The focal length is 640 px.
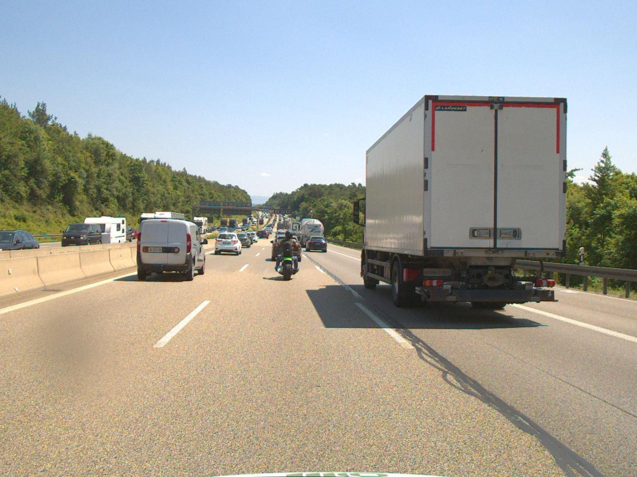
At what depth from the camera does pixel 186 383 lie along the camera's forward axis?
260 inches

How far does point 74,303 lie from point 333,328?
20.0 ft

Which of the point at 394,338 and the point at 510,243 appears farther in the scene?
the point at 510,243

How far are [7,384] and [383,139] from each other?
1147cm

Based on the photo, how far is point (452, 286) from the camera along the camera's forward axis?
1122 cm

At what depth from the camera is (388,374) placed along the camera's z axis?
23.3 feet

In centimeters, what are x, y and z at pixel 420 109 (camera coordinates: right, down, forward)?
(189, -228, 1198)

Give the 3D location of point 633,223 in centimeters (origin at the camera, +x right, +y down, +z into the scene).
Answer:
(1263, -58, 2610)

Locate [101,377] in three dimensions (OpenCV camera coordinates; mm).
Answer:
(-2274, 1393, 6681)

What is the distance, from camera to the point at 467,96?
11075 mm

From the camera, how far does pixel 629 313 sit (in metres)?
13.4

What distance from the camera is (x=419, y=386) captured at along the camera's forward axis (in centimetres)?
664

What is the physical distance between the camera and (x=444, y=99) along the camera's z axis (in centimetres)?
1104

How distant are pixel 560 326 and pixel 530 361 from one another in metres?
3.51

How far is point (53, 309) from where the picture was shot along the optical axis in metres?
12.4

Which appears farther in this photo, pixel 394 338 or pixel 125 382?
pixel 394 338

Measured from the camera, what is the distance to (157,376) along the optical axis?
267 inches

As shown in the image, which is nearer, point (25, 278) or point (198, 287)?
point (25, 278)

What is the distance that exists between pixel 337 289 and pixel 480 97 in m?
8.43

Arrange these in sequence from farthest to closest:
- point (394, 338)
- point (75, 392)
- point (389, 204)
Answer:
point (389, 204) > point (394, 338) > point (75, 392)

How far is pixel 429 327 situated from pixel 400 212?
3.59 metres

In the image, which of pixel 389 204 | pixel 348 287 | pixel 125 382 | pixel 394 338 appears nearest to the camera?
pixel 125 382

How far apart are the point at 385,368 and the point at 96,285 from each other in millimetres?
12420
